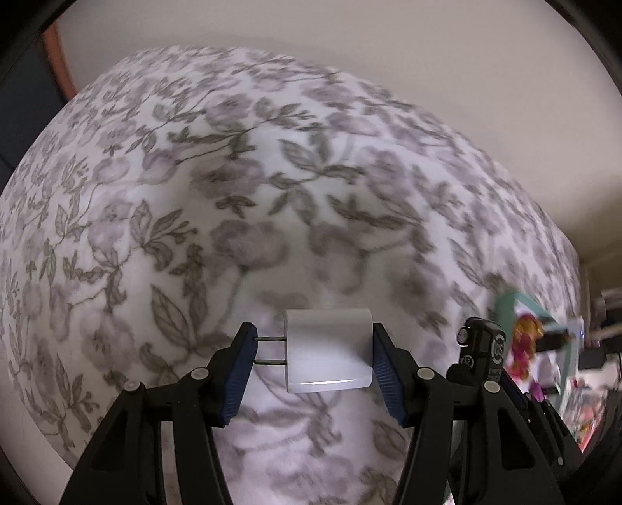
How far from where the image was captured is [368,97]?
0.280 metres

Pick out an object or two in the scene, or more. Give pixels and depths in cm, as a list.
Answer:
- white plug adapter (329, 356): 10.4 cm
- floral blanket (233, 194): 20.3 cm
- car (482, 350): 11.6 cm

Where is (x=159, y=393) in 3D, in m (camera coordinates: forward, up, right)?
(0.062, -0.044, -0.052)

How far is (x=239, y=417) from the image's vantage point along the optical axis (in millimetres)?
152

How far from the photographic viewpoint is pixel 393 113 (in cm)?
27.7

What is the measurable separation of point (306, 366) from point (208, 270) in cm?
12.1

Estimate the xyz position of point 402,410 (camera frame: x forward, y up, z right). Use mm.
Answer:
(62, -45, 29)

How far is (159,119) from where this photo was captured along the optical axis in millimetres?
222

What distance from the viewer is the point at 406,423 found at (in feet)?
0.191

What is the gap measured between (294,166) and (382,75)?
25.6 cm

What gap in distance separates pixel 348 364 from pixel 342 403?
0.292ft

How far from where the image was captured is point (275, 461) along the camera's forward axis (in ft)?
0.470

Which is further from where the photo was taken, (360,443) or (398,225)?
(398,225)

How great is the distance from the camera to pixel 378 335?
0.101m

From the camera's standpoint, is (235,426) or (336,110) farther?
(336,110)

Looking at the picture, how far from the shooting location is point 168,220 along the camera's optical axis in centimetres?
18.6

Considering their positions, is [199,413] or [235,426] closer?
[199,413]

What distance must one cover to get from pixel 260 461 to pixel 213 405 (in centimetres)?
13.9
